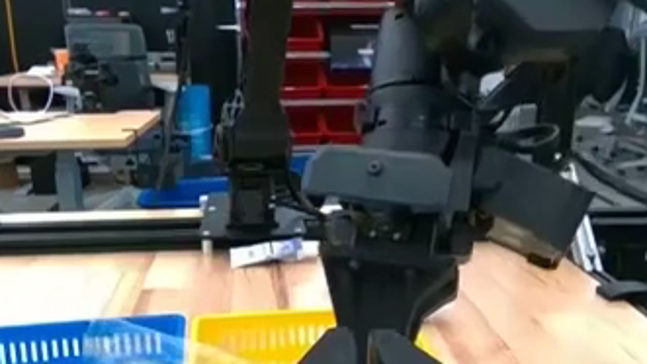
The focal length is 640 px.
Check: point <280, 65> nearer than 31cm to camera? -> Nope
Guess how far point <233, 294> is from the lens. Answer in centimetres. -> About 61.1cm.
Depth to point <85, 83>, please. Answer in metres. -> Close to 2.620m.
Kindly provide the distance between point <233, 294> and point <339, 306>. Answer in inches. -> Close to 13.8in.
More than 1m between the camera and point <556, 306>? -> Nope
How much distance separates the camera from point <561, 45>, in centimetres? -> Around 25.0cm.
